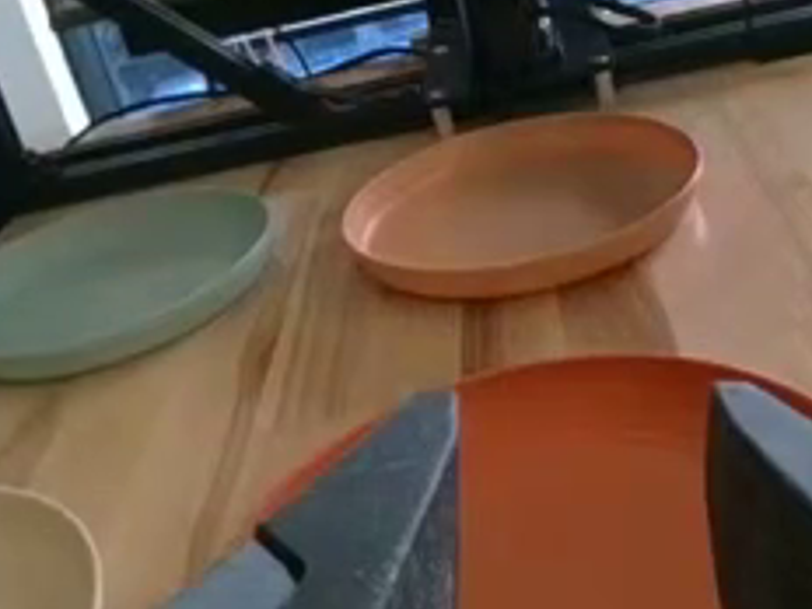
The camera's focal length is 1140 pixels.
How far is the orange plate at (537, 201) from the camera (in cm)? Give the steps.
Physical span ~ 18.5 cm
Edges: (349, 242), (699, 172)
Span in pixels = sqrt((699 - 349)**2 + (242 - 172)**2) = 357 px
Depth = focal length * physical span / span in pixels = 1140 * 18.5 / 357 = 59.1 cm
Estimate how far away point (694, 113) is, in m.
0.683
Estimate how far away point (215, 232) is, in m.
0.658
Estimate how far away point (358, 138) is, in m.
0.768
